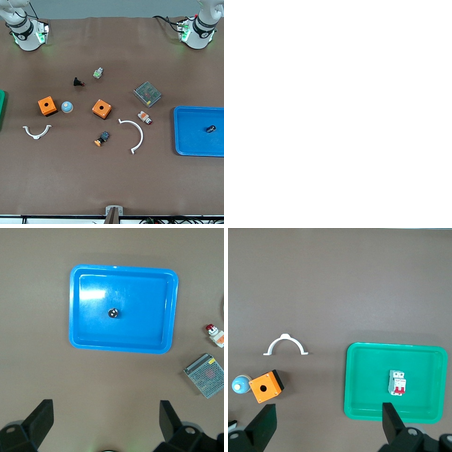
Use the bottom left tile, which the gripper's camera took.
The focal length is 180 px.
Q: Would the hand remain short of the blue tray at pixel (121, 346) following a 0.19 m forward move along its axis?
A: yes
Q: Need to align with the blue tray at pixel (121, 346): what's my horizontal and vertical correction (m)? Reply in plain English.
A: 0.022 m right and 0.008 m up should do it.
